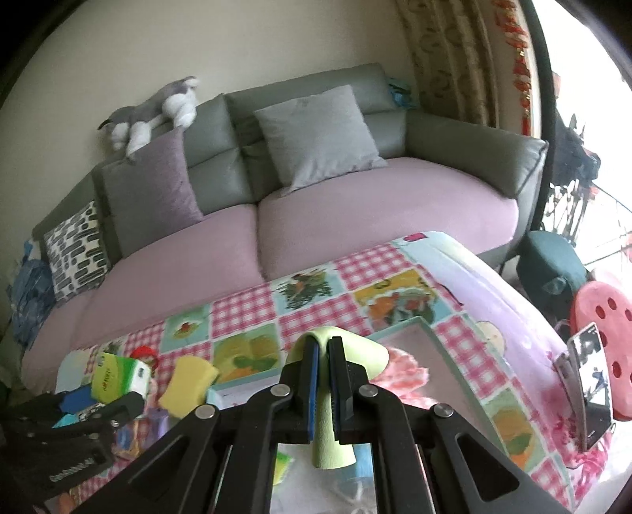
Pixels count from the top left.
### Where along the depth axis is pixel (287, 240), counting from the camera? Tell me briefly.
572 mm or so.

### Quick one: how much further out is pixel (208, 112) than pixel (309, 241)? Tell me briefly.
By about 244 mm.

### Determine whether pixel (427, 243) is positioned farther from the camera than pixel (460, 406). Yes or no?
Yes

### Which is closer to where the photo was taken from, pixel (375, 392) or pixel (468, 418)? Tell me briefly.
Pixel (375, 392), I think.

### what's the real distance pixel (309, 241) to pixel (208, 112)
Tell me briefly.
Straight line: 823 mm.

